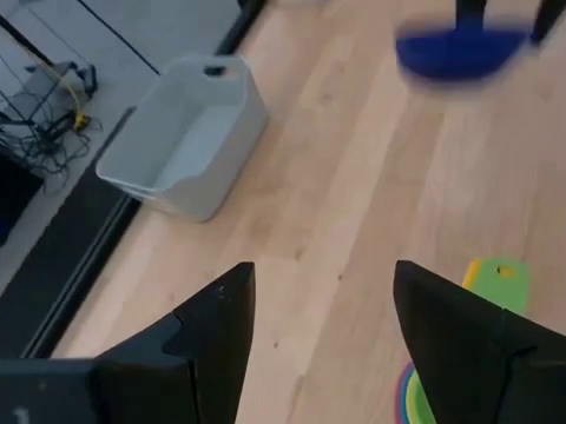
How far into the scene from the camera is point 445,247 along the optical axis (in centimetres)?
32.6

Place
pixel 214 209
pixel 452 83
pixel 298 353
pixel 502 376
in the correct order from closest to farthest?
pixel 502 376 → pixel 452 83 → pixel 298 353 → pixel 214 209

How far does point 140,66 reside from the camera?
2485 millimetres

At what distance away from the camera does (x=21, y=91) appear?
2593 mm

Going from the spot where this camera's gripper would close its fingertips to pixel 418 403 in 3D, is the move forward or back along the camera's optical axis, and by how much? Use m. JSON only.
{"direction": "forward", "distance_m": 0.123}

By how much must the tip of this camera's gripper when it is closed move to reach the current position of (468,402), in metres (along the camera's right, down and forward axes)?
(0.022, 0.016, -0.038)

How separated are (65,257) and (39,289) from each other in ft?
0.533

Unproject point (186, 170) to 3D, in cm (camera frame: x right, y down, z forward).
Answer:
(-12.6, -5.5, 50.8)

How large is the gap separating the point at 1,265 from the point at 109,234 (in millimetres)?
1951

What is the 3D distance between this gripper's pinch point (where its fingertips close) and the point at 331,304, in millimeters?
242

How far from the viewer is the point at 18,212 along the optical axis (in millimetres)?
2087

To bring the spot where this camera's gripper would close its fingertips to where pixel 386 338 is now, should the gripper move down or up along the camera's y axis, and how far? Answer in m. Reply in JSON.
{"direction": "down", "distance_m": 0.083}

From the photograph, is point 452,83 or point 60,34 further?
point 60,34

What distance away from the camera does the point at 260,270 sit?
0.389 m

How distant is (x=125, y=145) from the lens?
472 millimetres

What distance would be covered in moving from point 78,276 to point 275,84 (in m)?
0.354

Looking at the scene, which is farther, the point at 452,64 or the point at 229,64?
the point at 229,64

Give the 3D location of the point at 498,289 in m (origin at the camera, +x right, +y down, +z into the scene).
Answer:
(0.142, 0.051, 0.245)

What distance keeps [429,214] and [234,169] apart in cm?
22.8

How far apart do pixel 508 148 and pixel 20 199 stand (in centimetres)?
236.9

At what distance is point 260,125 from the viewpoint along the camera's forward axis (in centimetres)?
48.3

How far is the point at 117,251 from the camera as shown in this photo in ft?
1.598

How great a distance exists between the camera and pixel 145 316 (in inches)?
16.43

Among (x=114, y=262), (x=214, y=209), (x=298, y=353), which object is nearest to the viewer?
(x=298, y=353)

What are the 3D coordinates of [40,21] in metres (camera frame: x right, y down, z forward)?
(-2.027, -1.596, 3.253)

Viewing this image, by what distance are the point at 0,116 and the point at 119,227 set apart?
2.567 m

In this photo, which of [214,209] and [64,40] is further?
[64,40]
